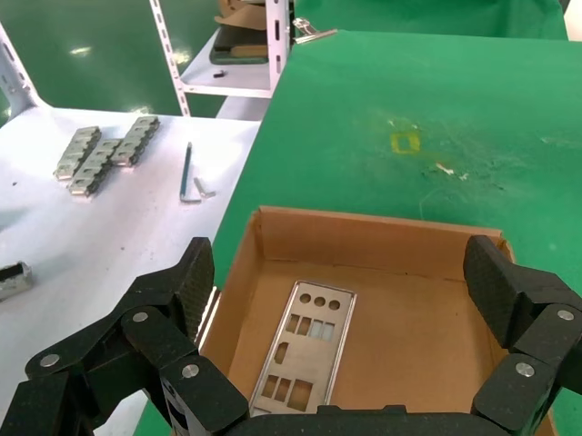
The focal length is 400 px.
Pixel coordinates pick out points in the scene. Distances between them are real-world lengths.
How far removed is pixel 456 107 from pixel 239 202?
281mm

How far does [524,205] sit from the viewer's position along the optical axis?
34.6 centimetres

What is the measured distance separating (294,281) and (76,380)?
0.215 m

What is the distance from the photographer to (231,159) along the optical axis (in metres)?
0.593

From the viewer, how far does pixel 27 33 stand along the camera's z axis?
2.563 meters

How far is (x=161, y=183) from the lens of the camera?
22.20 inches

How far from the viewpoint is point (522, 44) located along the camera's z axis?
0.560m

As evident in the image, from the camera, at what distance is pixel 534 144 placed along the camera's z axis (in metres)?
0.403

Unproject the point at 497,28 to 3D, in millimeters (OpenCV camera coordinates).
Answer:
(534, -490, 994)

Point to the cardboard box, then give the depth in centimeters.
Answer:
[414, 310], 27.9 centimeters

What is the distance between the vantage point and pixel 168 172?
1.903ft

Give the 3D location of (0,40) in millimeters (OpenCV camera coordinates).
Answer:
(-458, -281, 648)

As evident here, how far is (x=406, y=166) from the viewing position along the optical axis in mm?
389

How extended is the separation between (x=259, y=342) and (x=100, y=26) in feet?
9.579

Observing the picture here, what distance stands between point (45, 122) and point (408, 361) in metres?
0.709

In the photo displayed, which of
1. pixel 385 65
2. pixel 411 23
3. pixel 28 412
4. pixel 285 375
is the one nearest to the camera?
pixel 28 412

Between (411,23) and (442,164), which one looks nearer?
(442,164)

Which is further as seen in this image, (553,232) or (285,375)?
(553,232)
